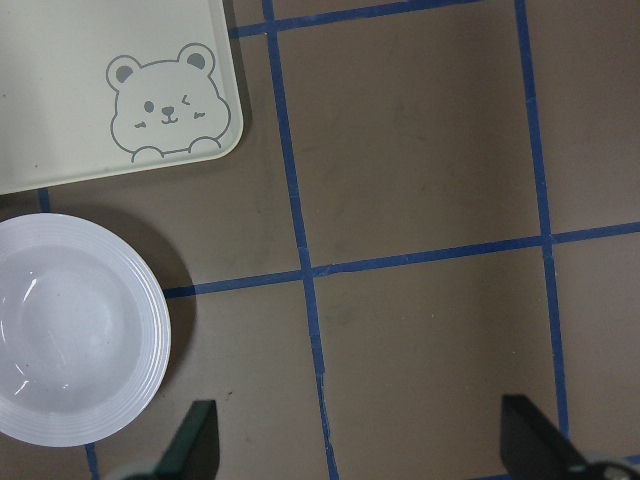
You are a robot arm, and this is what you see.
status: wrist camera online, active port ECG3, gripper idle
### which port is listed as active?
ECG3

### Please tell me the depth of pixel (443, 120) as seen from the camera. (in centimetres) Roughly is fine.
approx. 45cm

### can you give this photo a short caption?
A white dish and a bear-print tray on a brown surface marked with blue lines.

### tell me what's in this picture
It's a view down at a brown surface with a grid of blue lines, with a round white dish and a pale tray with a winking bear drawing on the left, and dark gripper fingers at the bottom edge.

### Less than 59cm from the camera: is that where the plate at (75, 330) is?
yes

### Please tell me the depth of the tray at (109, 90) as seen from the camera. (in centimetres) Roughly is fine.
approx. 44cm

